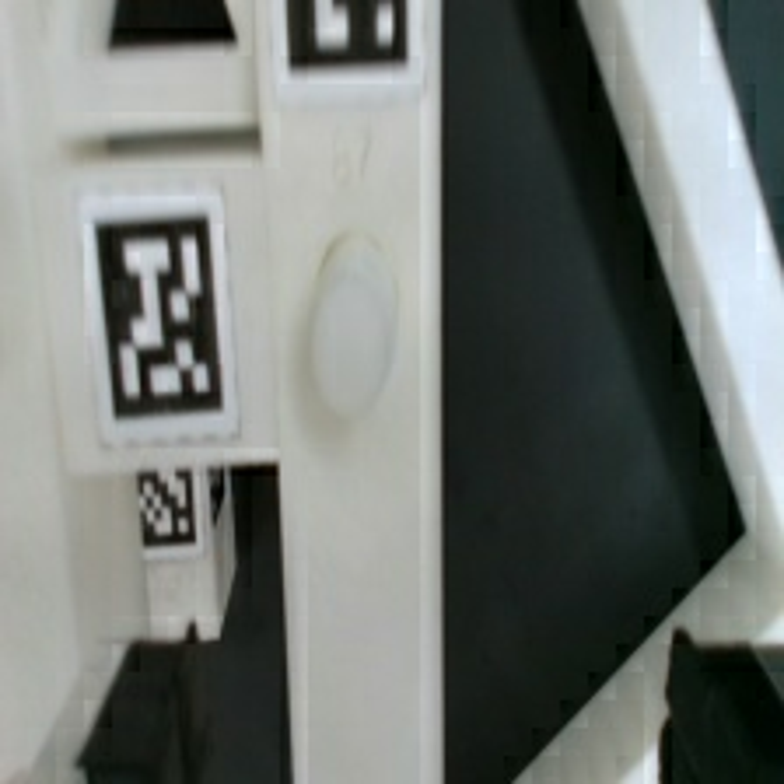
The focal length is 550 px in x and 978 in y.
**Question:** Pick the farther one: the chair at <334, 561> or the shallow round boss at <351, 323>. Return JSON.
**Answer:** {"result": "chair"}

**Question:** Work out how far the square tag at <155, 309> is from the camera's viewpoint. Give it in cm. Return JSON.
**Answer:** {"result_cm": 9.8}

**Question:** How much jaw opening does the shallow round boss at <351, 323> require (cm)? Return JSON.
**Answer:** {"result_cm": 1.3}

